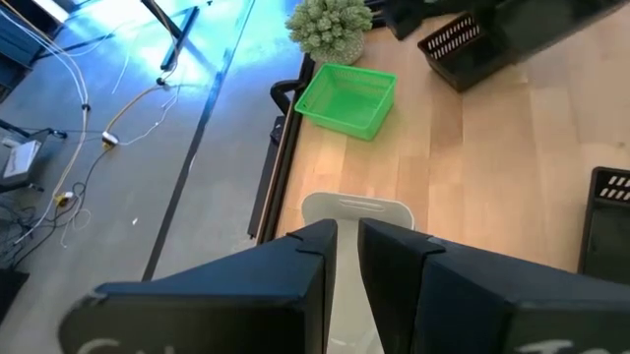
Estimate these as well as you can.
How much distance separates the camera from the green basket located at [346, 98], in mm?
625 mm
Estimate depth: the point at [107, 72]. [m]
2.755 m
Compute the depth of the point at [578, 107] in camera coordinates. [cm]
45.5 cm
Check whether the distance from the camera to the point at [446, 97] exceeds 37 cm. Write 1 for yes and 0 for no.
1
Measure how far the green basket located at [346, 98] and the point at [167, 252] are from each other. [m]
1.361 m
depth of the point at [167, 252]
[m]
1.588 m
